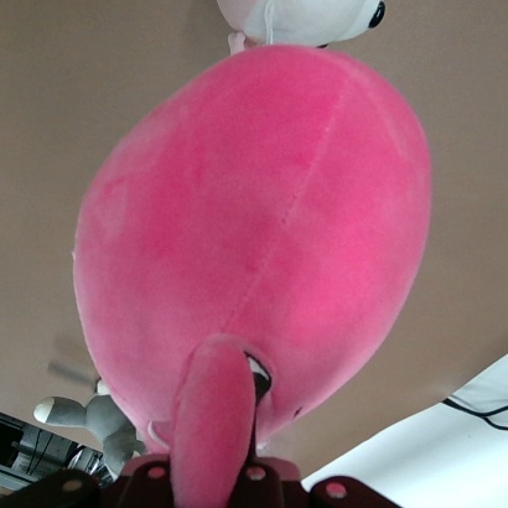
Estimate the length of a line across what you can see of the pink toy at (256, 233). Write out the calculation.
True size ~ 14.5 cm
Edges: (125, 412), (374, 73)
Apparent size = sqrt((374 - 125)**2 + (412 - 73)**2) = 421 px
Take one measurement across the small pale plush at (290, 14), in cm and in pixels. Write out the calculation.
True size ~ 9.9 cm
Edges: (223, 14), (383, 14)
Apparent size = 383 - 223 = 160 px
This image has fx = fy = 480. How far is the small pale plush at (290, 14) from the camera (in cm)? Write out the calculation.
Distance = focal length * true size / apparent size = 480 * 9.9 / 160 = 29.7 cm
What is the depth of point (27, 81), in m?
0.501
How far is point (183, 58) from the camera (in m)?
0.454
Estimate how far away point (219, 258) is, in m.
0.133
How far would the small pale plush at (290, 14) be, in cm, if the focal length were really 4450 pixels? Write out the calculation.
Distance = focal length * true size / apparent size = 4450 * 9.9 / 160 = 275.3 cm
